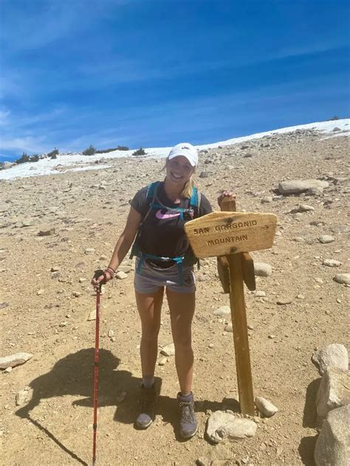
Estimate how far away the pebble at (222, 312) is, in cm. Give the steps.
Edges: (213, 312), (230, 310)
True size ≈ 24.6 cm
Size in the image = √((230 − 213)² + (312 − 310)²) = 17 px
Focal length ≈ 360 px
Distance from the camera = focal length × true size ÷ size in the image = 360 × 24.6 ÷ 17 = 520.9 cm
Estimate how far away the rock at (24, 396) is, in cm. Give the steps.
Edges: (15, 402), (32, 389)
True size ≈ 23.9 cm
Size in the image = √((32 − 15)² + (402 − 389)²) = 21 px
Distance from the camera = focal length × true size ÷ size in the image = 360 × 23.9 ÷ 21 = 409.7 cm
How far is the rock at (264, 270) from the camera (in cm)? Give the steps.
Edges: (254, 269), (272, 269)
True size ≈ 29.8 cm
Size in the image = 272 − 254 = 18 px
Distance from the camera = focal length × true size ÷ size in the image = 360 × 29.8 ÷ 18 = 596.0 cm
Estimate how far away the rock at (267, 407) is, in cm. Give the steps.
Edges: (255, 397), (274, 415)
True size ≈ 24.2 cm
Size in the image = √((274 − 255)² + (415 − 397)²) = 26 px
Distance from the camera = focal length × true size ÷ size in the image = 360 × 24.2 ÷ 26 = 335.1 cm
